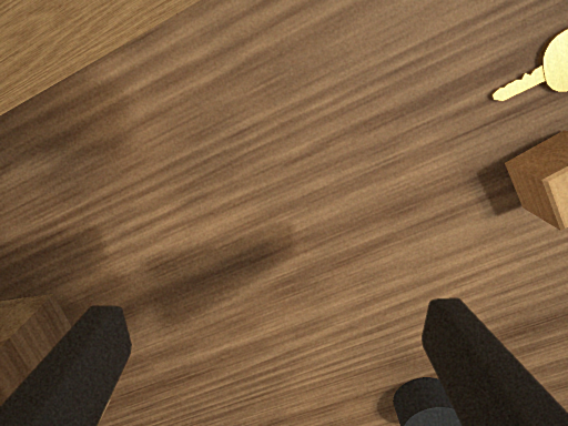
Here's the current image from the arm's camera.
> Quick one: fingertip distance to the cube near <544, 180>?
4.5 inches
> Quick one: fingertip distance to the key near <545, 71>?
5.5 inches
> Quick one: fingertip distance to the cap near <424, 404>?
5.9 inches
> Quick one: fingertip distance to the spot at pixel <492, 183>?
4.9 inches
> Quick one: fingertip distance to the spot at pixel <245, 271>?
3.4 inches
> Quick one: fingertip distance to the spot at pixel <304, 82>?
3.7 inches
